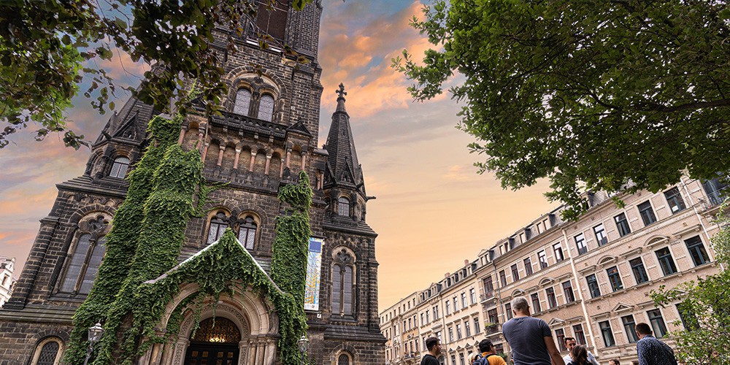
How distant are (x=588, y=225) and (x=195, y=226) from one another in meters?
28.2

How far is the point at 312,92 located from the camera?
26.0m

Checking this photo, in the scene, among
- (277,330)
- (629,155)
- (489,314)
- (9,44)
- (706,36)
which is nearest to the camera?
(9,44)

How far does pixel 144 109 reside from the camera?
23516 mm

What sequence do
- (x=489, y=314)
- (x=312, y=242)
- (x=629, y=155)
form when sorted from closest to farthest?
1. (x=629, y=155)
2. (x=312, y=242)
3. (x=489, y=314)

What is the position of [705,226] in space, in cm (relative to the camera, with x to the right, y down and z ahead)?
(1960, 254, 2130)

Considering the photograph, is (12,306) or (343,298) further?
(343,298)

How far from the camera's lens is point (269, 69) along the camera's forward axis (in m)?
24.5

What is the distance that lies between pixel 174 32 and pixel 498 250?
3981cm

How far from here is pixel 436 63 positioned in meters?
9.09

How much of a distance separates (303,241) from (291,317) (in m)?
3.91

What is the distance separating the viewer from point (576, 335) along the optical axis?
93.1 ft

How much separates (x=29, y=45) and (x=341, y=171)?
21.8 metres

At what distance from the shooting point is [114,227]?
1634 cm

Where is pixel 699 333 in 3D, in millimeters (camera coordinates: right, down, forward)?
(10657, 4823, 11781)

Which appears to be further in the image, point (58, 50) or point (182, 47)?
point (58, 50)

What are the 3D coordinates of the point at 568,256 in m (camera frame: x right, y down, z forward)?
(16.70, 6.09, 30.39)

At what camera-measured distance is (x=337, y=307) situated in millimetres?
21031

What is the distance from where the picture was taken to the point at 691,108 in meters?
7.15

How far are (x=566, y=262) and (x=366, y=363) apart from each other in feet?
64.6

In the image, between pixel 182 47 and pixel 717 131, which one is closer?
pixel 182 47

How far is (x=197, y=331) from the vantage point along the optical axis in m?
16.4

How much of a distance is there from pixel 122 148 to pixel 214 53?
745 inches
